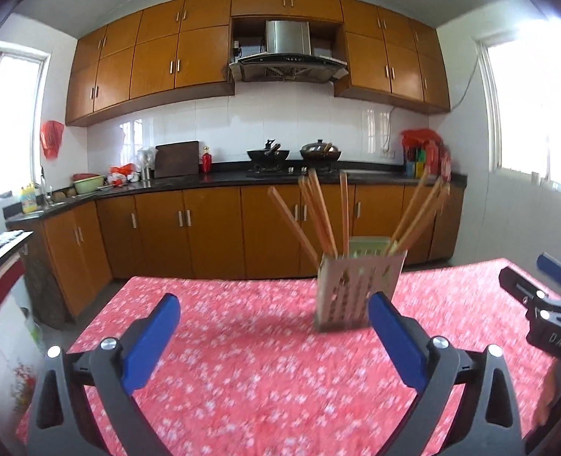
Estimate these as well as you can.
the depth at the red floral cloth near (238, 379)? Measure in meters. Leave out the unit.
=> 0.25
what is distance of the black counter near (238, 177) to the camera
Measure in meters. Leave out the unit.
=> 1.45
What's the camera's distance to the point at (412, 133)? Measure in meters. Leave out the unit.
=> 1.77
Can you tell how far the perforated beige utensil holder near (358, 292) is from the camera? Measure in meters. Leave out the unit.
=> 0.31
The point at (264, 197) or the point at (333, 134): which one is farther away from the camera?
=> point at (333, 134)
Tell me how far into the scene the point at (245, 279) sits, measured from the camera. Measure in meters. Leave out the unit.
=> 1.56
